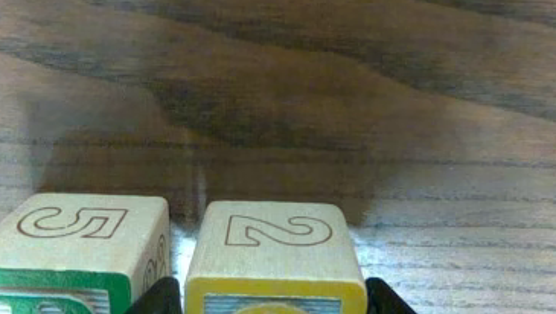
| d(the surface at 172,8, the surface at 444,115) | 59 millimeters |
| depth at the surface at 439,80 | 101 millimeters |
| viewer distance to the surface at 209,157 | 106 millimeters |
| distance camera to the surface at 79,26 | 96 millimeters |
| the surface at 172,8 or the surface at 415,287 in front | the surface at 172,8 |
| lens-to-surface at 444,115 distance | 103 millimeters |
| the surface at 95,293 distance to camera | 80 millimeters |
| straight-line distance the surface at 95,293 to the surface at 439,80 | 76 millimeters |
